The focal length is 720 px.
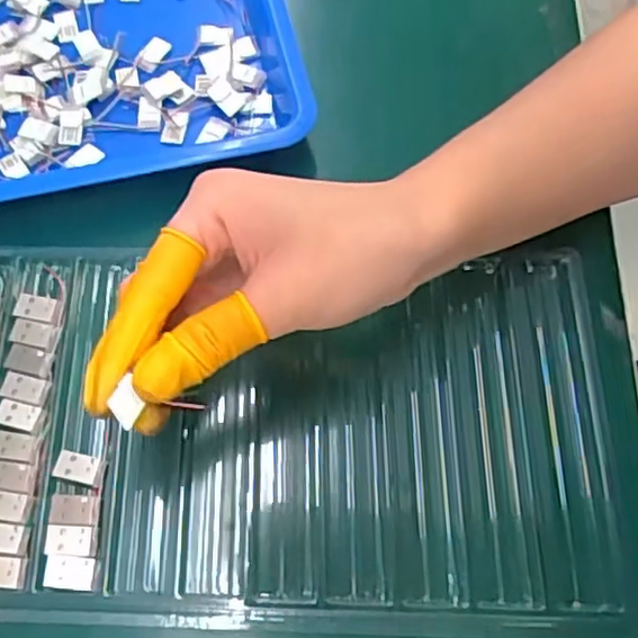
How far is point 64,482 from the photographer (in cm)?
28.7

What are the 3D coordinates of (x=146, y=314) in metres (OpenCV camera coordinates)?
(-0.057, -0.001, 0.232)

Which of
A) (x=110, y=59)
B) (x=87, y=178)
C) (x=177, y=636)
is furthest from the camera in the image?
(x=110, y=59)

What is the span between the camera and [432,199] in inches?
10.01

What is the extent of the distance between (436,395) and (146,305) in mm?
200

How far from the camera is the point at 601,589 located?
0.987 ft

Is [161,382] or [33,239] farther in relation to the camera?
[33,239]

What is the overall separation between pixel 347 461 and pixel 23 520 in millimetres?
164

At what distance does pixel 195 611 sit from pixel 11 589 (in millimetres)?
73

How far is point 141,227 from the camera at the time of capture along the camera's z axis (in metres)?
0.35

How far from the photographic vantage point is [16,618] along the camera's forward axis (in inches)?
10.64

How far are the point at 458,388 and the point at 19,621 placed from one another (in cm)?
23.7

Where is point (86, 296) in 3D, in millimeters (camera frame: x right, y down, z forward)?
(-108, -10, 323)

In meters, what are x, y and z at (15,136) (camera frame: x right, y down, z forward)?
(-0.155, -0.093, 0.351)

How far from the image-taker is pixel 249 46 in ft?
1.24

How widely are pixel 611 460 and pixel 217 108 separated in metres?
0.25

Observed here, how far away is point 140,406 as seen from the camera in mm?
225

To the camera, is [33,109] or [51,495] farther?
[33,109]

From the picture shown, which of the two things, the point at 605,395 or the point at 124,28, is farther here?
the point at 124,28

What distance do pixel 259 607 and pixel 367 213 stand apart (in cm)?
15.5

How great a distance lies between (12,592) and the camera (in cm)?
27.0

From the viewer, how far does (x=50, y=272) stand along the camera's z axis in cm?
32.5

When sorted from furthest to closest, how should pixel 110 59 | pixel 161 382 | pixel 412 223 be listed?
pixel 110 59, pixel 412 223, pixel 161 382
